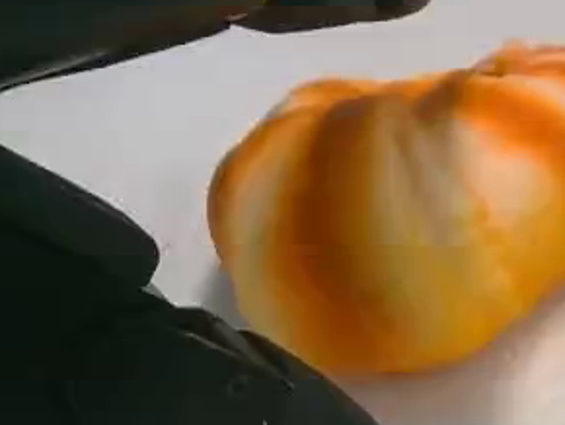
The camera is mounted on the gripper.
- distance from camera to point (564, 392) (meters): 0.166
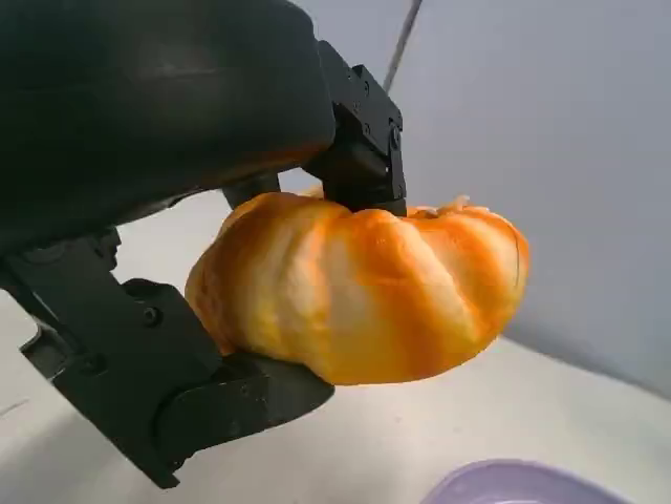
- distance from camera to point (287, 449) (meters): 0.226
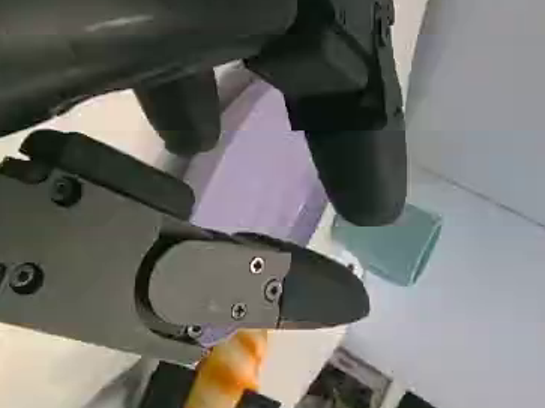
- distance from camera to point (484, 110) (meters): 0.636
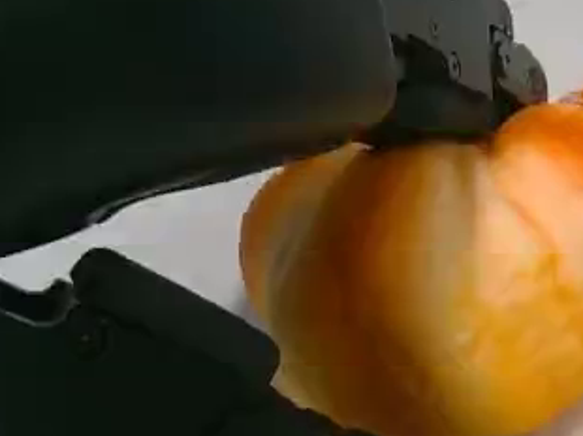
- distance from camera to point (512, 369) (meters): 0.124
